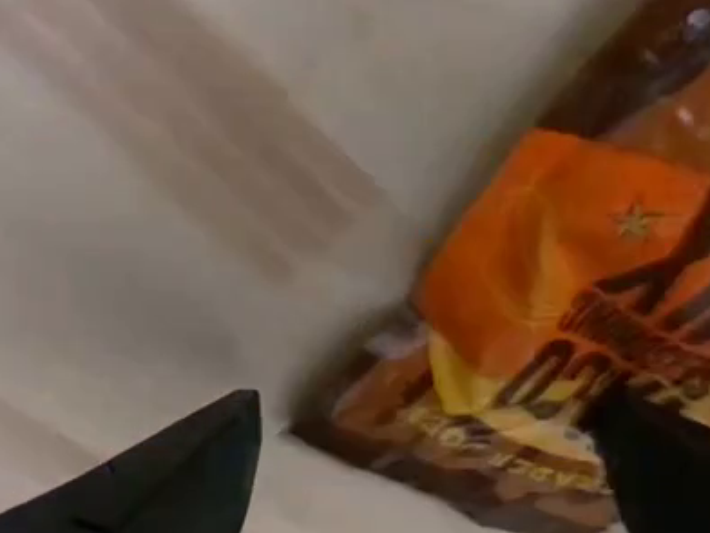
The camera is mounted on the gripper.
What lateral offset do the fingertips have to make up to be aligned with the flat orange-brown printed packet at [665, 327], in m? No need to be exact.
0.03 metres to the right
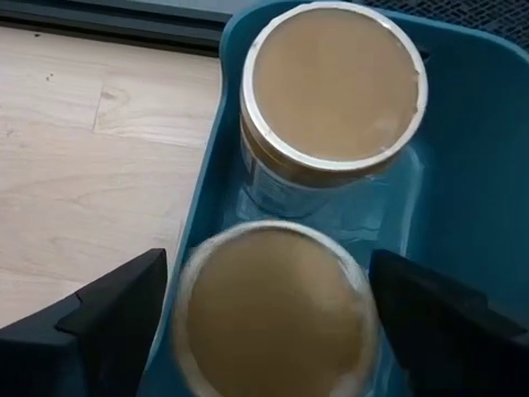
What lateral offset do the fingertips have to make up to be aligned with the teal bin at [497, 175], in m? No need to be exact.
0.11 metres to the right
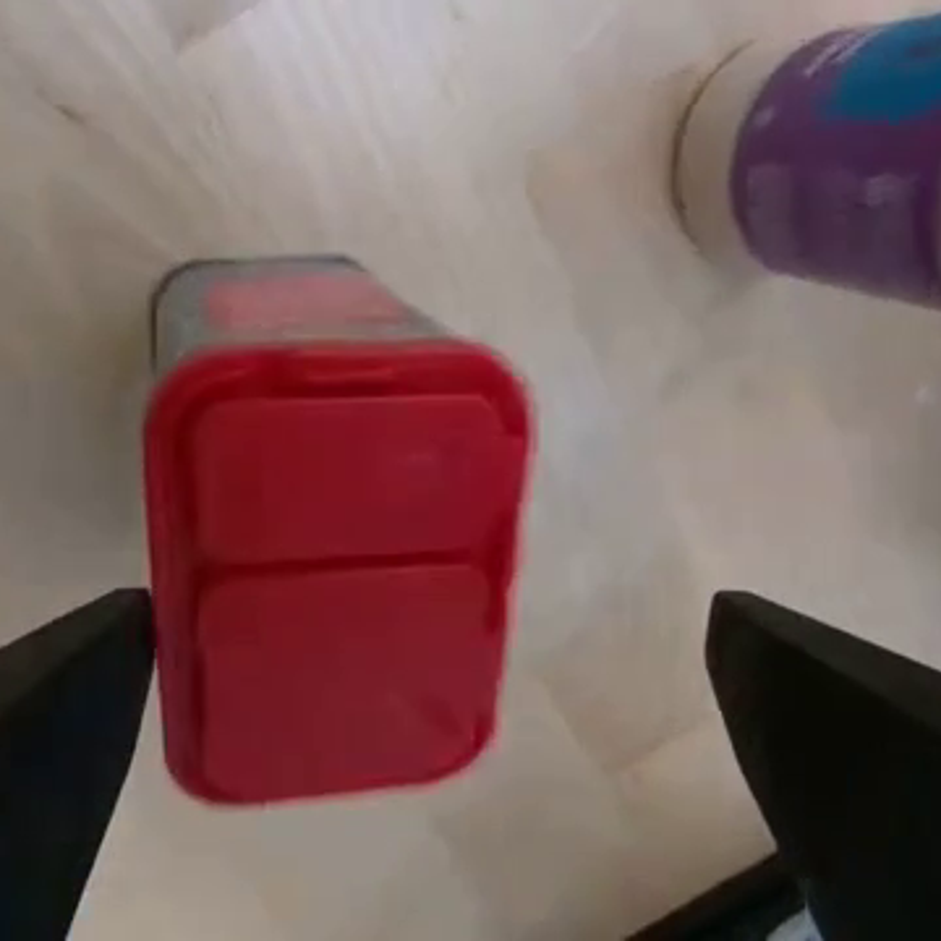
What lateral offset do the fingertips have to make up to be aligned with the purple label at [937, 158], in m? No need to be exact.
0.07 metres to the right
